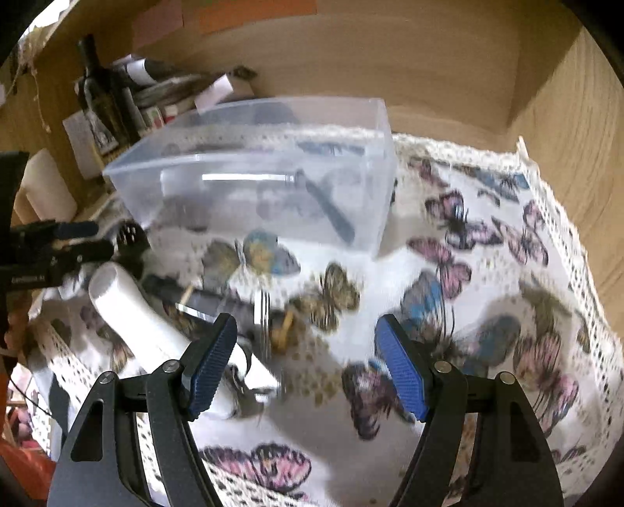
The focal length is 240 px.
(1) Compute the depth of the spot at pixel 339,60 in camera coordinates. A rough figure will do.
Solution: Maybe 267 mm.
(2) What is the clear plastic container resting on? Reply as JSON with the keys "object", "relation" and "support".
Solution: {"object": "clear plastic container", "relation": "on", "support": "patterned cloth"}
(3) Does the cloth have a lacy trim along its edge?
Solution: Yes, it does.
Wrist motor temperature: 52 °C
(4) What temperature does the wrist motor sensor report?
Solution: 52 °C
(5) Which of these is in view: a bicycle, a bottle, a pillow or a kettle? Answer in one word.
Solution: Bottle
(6) How do the point @ 265,312 and the spot at pixel 199,129 compare, which is closer to the camera?
Solution: It's the point @ 265,312.
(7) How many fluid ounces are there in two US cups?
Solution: Two US cups hold 16 US fluid ounces.
